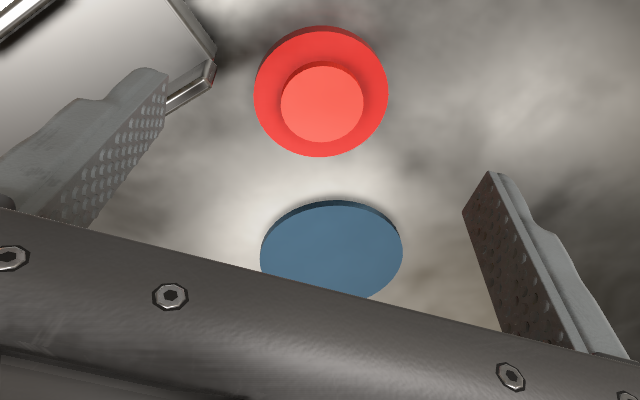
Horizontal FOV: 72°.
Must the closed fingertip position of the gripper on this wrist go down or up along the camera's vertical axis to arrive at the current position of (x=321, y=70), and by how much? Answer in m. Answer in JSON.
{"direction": "up", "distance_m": 0.036}

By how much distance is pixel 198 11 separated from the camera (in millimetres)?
177

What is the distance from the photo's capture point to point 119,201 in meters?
0.233

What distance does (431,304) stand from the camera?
0.995 ft

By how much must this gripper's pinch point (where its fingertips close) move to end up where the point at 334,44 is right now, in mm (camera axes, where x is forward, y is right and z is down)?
(29, 3, -46)

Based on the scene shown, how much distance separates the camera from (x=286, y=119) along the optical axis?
0.194 metres

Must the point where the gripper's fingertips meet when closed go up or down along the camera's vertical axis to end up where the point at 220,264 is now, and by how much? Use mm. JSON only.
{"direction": "down", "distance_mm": 27}

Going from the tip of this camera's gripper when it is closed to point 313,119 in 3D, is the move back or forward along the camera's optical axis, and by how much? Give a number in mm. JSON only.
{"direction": "forward", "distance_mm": 43}

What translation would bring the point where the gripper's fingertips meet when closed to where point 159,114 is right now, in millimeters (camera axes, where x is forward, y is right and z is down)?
(-14, -53, -9)

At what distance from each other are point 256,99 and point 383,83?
0.184 feet

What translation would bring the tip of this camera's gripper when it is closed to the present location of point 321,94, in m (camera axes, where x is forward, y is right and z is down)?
(0.036, -0.002, -0.027)

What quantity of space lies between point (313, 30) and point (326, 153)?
58 millimetres

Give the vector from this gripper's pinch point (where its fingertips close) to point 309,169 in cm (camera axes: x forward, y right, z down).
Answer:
(7.6, -0.8, 0.2)

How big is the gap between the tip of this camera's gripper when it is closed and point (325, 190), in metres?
0.086

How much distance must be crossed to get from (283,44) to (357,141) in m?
0.057

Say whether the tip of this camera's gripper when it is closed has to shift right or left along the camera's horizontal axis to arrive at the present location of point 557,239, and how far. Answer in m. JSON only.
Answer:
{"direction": "right", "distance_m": 0.066}

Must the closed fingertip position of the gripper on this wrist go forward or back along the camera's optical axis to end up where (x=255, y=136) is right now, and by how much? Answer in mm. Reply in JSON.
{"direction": "forward", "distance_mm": 62}

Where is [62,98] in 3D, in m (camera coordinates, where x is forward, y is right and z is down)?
(0.180, -0.106, -0.042)

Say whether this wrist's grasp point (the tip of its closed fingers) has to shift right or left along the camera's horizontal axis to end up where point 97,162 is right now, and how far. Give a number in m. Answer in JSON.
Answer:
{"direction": "left", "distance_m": 0.054}

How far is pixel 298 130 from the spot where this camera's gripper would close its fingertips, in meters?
0.049
